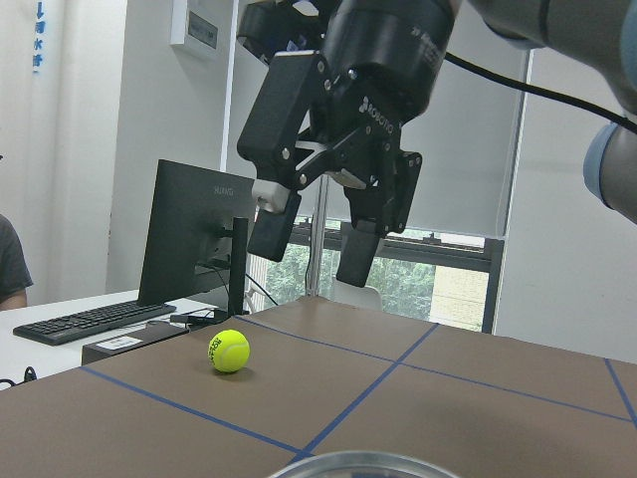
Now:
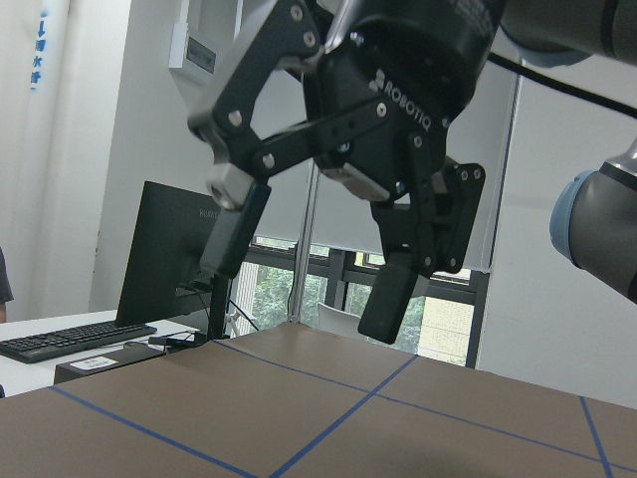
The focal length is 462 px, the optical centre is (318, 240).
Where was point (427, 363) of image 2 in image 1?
[447, 331]
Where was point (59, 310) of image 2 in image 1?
[76, 293]
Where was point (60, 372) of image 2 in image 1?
[87, 353]
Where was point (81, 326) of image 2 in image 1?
[102, 307]
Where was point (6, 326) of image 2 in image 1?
[28, 310]
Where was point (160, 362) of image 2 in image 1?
[184, 340]
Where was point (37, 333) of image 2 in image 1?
[59, 315]
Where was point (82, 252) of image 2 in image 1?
[95, 235]
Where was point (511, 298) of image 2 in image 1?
[526, 264]
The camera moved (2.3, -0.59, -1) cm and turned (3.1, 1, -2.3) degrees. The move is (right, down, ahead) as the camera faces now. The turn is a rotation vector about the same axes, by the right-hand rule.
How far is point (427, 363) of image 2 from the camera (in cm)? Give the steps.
In image 1: (447, 331)
Lens distortion: small
With the camera's turn undone = (447, 331) rotated by (-3.1, -1, 2.3) degrees = (436, 362)
Shift in x = 436 − 427 = 9 px, too small to triangulate
Estimated depth ≈ 117.6 cm
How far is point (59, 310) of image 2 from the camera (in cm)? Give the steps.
In image 1: (76, 293)
Lens distortion: small
With the camera's turn undone = (76, 293) rotated by (-3.1, -1, 2.3) degrees = (61, 309)
Shift in x = 61 − 59 = 2 px, too small to triangulate
Estimated depth ≈ 233.8 cm
